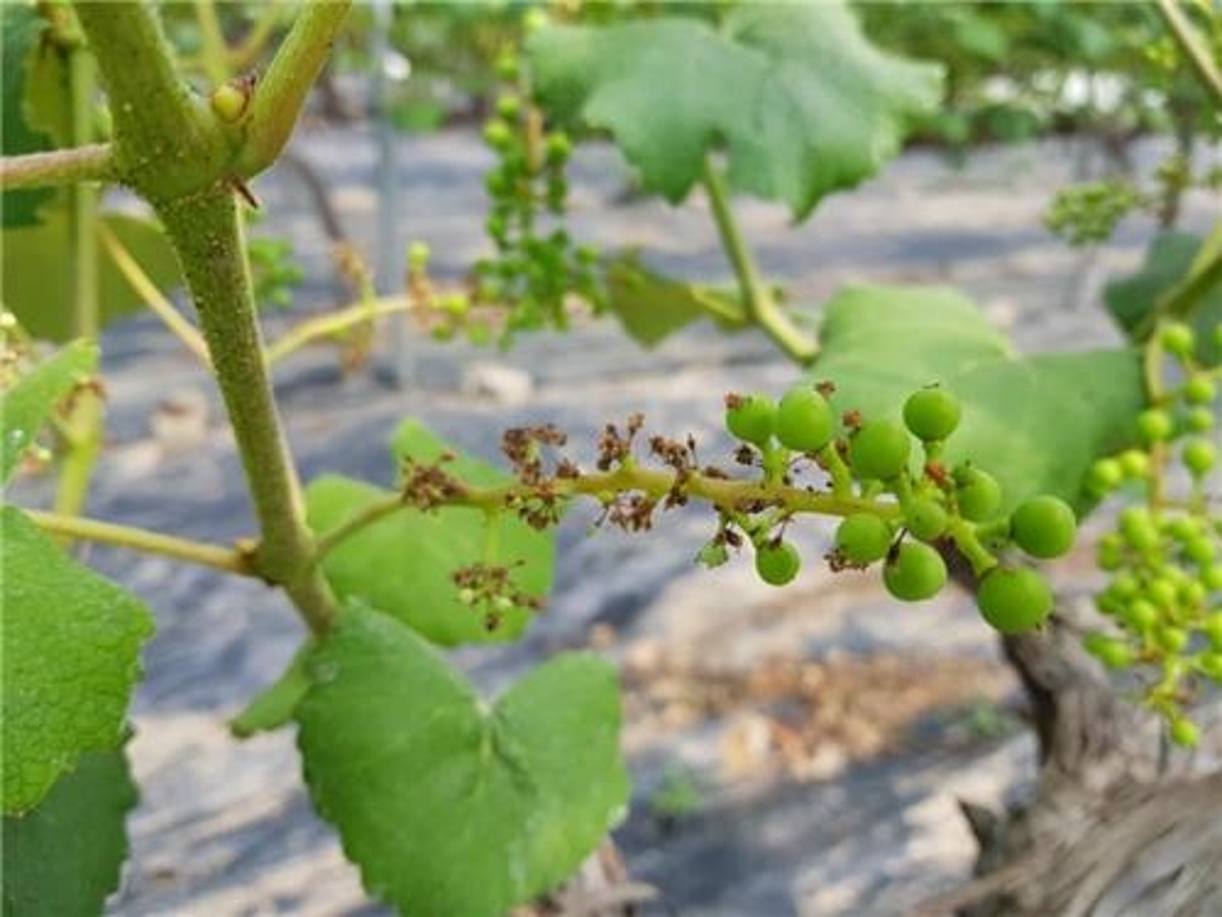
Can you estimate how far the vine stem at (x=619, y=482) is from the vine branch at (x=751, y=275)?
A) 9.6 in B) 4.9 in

A)

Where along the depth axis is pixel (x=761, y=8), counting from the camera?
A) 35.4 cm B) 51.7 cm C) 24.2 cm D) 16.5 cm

B)

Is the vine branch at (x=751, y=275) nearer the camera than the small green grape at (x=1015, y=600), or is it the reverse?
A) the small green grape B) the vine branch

A)

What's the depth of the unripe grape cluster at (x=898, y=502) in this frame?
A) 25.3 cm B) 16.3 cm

A)

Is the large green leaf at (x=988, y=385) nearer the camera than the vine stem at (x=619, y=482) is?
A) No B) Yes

A)

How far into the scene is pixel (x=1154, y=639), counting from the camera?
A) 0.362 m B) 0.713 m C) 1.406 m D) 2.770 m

A)

